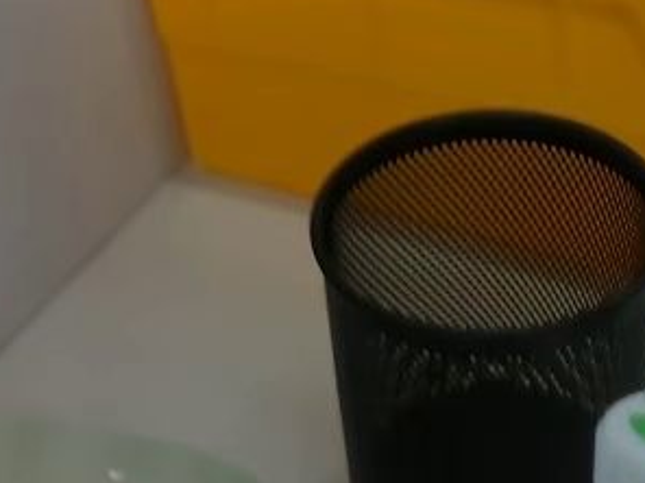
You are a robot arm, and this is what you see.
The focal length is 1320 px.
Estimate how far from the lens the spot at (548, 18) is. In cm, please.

roughly 37 centimetres

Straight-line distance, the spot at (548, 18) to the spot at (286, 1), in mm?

roughly 89 millimetres

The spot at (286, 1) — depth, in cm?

roughly 42 centimetres

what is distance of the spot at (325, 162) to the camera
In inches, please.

roughly 18 inches

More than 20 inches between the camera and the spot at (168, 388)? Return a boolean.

false

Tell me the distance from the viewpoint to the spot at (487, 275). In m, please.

roughly 0.36 metres

